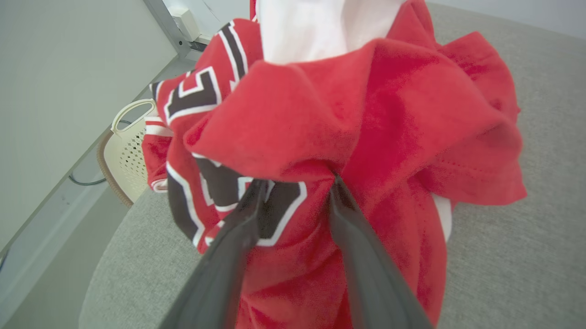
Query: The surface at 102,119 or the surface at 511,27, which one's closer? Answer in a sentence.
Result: Of the surface at 511,27 and the surface at 102,119, the one in front from the camera's view is the surface at 511,27.
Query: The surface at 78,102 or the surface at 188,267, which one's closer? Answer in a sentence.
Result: Of the surface at 188,267 and the surface at 78,102, the one in front from the camera's view is the surface at 188,267.
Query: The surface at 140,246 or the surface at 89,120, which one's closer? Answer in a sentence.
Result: Of the surface at 89,120 and the surface at 140,246, the one in front from the camera's view is the surface at 140,246.
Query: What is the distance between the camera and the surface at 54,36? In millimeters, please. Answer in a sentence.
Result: The surface at 54,36 appears at a camera distance of 455 mm.
